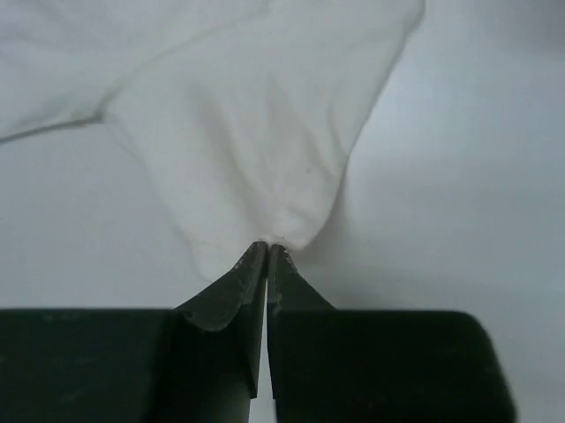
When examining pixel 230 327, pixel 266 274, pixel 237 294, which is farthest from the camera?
pixel 266 274

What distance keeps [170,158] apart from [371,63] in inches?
5.14

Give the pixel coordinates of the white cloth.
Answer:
(265, 132)

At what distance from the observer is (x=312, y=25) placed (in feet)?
0.653

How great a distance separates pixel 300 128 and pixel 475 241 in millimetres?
116

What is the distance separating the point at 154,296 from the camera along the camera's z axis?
24.6cm

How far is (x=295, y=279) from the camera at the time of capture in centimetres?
10.2

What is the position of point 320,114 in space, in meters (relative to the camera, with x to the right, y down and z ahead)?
(0.022, -0.059, 0.199)

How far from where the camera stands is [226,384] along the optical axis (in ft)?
0.207

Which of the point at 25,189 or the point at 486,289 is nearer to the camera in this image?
the point at 486,289

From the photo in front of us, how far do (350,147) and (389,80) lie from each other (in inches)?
1.71

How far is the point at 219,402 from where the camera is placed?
6.4 centimetres

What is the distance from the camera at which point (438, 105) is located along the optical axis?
0.616 feet

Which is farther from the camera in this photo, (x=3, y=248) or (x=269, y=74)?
(x=3, y=248)

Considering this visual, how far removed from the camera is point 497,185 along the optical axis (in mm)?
183

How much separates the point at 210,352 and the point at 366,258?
0.546 feet

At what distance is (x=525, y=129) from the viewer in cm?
17.8

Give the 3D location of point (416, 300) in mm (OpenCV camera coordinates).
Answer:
(77, 48, 198)
